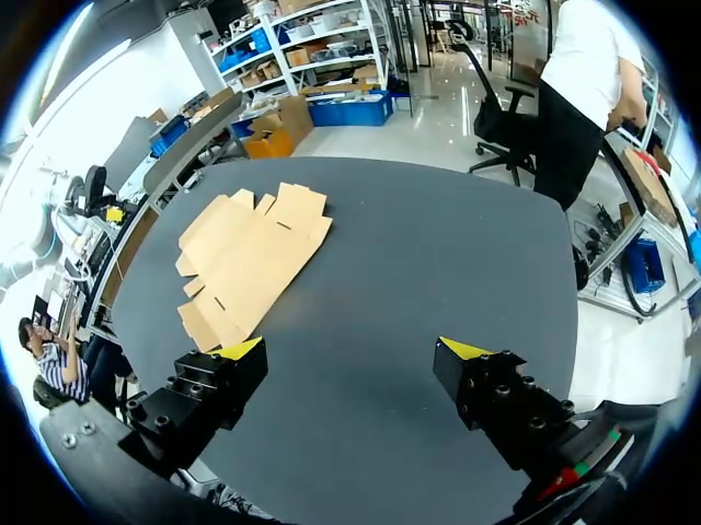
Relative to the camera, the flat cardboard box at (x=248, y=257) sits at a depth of 40.9 cm.
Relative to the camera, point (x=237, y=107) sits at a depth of 175.8 cm.
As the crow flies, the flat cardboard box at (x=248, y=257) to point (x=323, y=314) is 20.0 cm.
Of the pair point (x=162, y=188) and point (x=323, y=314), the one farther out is point (x=162, y=188).
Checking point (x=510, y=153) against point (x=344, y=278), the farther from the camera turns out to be point (x=510, y=153).
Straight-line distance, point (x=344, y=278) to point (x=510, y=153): 155.2 cm.
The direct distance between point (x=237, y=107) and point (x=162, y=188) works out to 113.1 cm.
